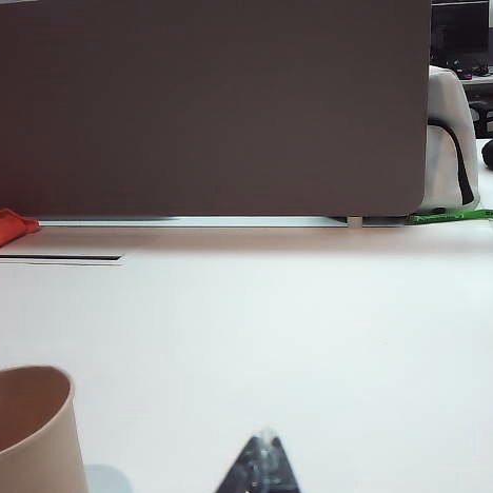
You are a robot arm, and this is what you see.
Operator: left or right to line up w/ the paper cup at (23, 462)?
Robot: Going by the photo, left.
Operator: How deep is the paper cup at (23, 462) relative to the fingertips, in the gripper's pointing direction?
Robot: 7.7 centimeters in the pointing direction.
